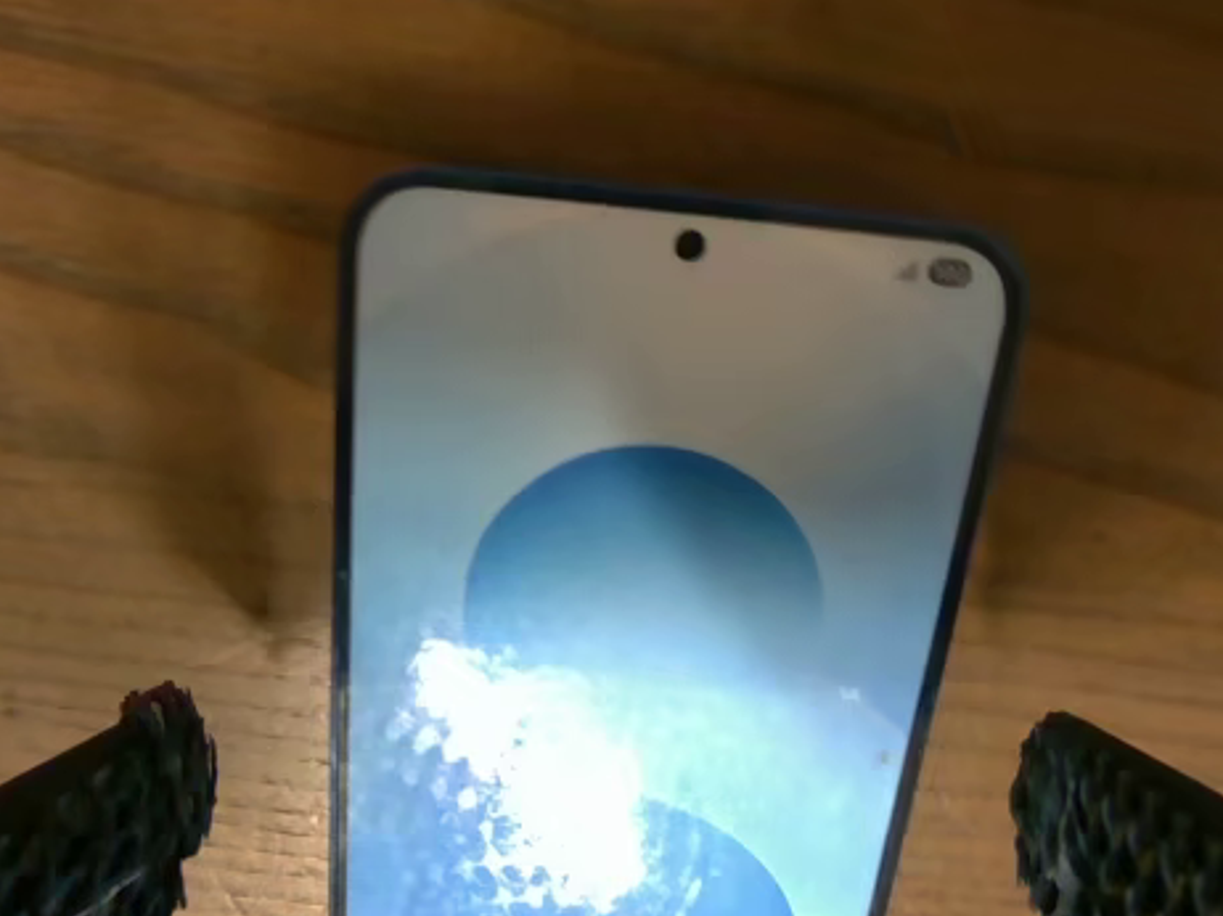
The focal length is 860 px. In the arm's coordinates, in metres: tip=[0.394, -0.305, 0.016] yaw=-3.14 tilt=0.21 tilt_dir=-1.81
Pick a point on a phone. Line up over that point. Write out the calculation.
Phone: pixel (673, 382)
Going straight down, the gripper lands at: (599, 711)
Offset right in the image ≈ 0.007 m
Offset up in the image ≈ 0.041 m
Image right, in the arm's axes = (cos(yaw), sin(yaw)) = (cos(-3.14), sin(-3.14)) = (-1.000, -0.002)
Image up, in the arm's axes = (-sin(yaw), cos(yaw)) = (0.002, -1.000)
Move = offset right × image right + offset up × image up = 0.007 × (-1.000, -0.002) + 0.041 × (0.002, -1.000) = (-0.007, -0.041) m
New position = tip + move = (0.394, -0.305) + (-0.007, -0.041) = (0.387, -0.346) m
Distance to move = √((-0.007)² + (-0.041)²) = 0.042 m
Lined up already (within 0.02 m)? 0.042 ≥ 0.02, so no
